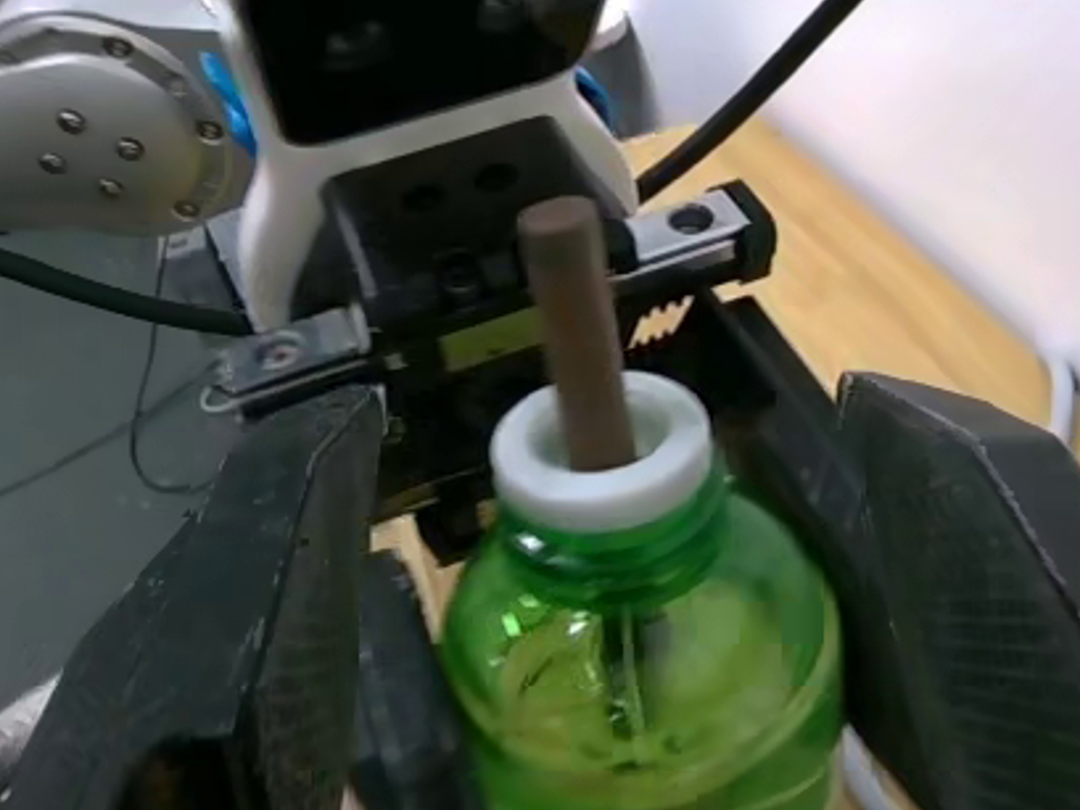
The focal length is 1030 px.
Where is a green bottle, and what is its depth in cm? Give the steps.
Position in the image: (642, 629)
Opposite edges: (463, 707), (831, 591)
Size in pixels = √((831 − 463)² + (707 − 591)²) = 386 px
Real size ≈ 4.2 cm
Distance from the camera = focal length × real size / size in pixels = 1030 × 4.2 / 386 = 11.2 cm
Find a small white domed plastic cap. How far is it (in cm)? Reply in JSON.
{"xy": [624, 497], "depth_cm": 10.3}
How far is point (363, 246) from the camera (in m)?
0.13
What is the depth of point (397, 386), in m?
0.13
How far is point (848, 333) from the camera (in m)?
0.42
